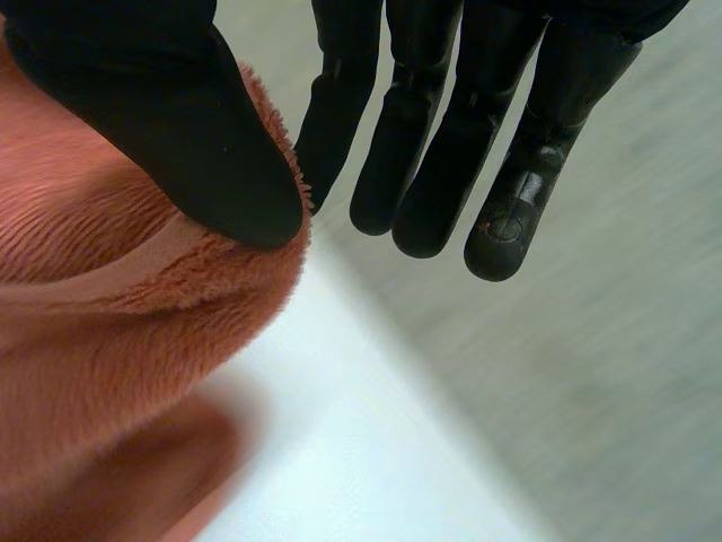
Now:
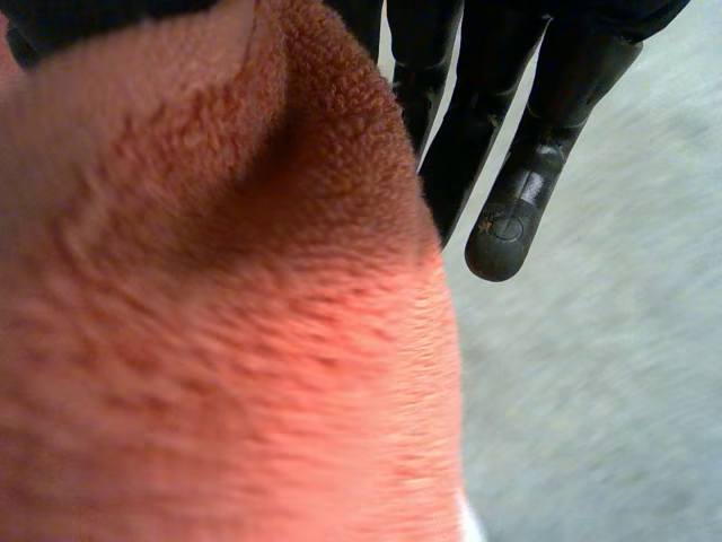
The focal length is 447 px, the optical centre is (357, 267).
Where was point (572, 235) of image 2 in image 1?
[717, 236]
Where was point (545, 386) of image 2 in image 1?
[690, 433]
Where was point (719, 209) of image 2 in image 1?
out of view
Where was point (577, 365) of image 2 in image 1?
out of view
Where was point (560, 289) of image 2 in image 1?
[703, 306]
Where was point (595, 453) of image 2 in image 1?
out of view
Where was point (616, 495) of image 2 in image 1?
out of view
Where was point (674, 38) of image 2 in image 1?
out of view
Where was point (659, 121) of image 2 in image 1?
out of view
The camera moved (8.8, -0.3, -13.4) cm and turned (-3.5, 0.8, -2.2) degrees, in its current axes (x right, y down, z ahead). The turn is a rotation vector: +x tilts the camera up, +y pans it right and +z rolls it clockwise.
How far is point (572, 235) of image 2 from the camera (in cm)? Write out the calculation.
Match in image 1: (717, 236)
Lens distortion: small
Without the rotation = (717, 236) rotated by (3.5, -0.8, 2.2) degrees = (710, 223)
Disparity in x = 710 - 572 = 138 px
Pixels from centre = 710 - 357 = 353 px
Depth = (focal length * move right - pixels from centre * move ahead) / disparity = (447 * 8.8 - 353 * (-13.4)) / 138 = (3933.6 - (-4730.2)) / 138 = 8663.8 / 138 = 62.8 cm
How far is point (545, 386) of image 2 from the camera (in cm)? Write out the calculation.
Match in image 1: (690, 433)
Lens distortion: small
Without the rotation = (690, 433) rotated by (3.5, -0.8, 2.2) degrees = (668, 413)
Disparity in x = 668 - 545 = 123 px
Pixels from centre = 668 - 357 = 311 px
Depth = (focal length * move right - pixels from centre * move ahead) / disparity = (447 * 8.8 - 311 * (-13.4)) / 123 = (3933.6 - (-4167.4)) / 123 = 8101 / 123 = 65.9 cm
